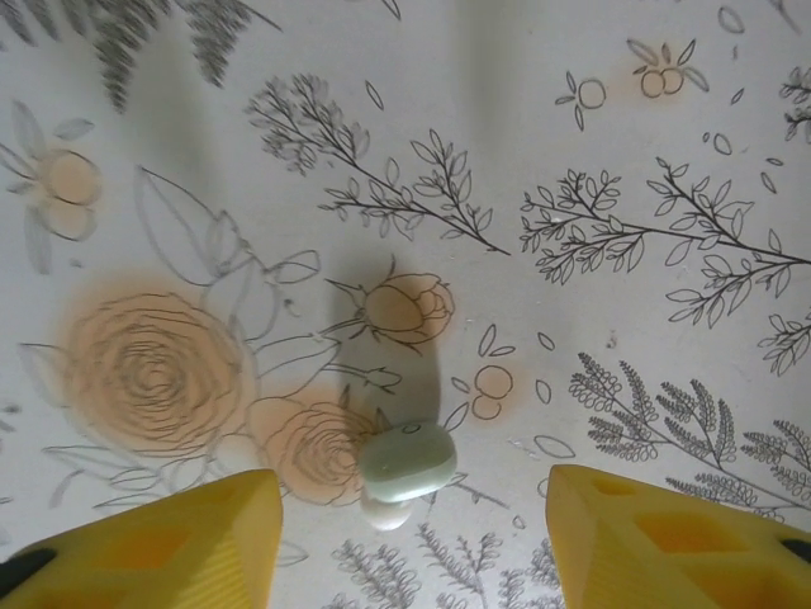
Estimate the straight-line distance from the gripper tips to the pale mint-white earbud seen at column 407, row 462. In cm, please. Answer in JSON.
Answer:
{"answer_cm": 1.3}
